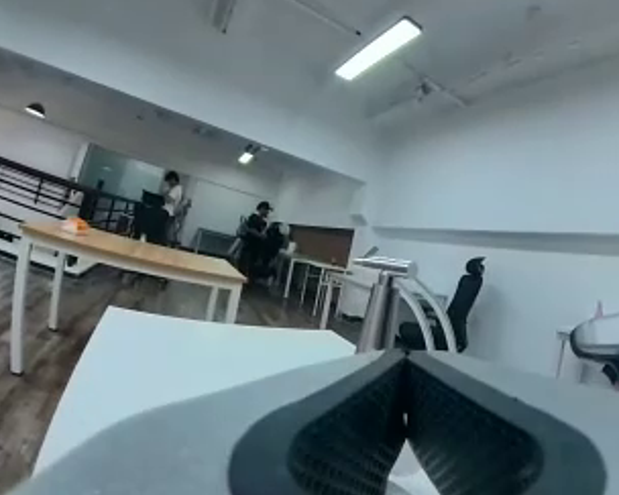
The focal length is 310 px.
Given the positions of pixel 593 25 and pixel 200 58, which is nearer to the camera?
pixel 593 25

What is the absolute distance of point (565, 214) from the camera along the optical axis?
193.0cm

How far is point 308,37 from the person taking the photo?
3201 mm

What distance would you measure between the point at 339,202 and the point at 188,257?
3.523 m

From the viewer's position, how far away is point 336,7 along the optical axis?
2.580m

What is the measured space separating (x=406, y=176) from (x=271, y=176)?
105.63 inches

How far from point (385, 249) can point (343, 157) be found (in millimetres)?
1467

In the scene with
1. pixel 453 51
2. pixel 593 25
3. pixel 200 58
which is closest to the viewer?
pixel 593 25

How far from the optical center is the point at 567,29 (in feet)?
5.216

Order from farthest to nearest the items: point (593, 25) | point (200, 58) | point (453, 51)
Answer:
point (200, 58) → point (453, 51) → point (593, 25)

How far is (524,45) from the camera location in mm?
2008

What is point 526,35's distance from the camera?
6.203 ft

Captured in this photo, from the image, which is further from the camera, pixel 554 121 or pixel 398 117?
pixel 398 117

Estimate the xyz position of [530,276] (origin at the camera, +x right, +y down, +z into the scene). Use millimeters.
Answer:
(1886, 313, 2236)

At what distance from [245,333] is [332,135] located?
12.749ft

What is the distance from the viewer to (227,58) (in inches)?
140.80

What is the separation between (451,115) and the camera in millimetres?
3252

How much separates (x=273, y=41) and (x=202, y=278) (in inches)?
127.49

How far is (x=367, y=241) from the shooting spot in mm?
4559

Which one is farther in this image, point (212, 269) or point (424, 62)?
point (424, 62)

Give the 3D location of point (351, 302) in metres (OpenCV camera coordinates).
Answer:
(0.574, 0.794, 4.409)

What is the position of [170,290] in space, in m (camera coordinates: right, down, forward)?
(-1.737, 0.547, 3.911)

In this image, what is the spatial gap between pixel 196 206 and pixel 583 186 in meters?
5.448
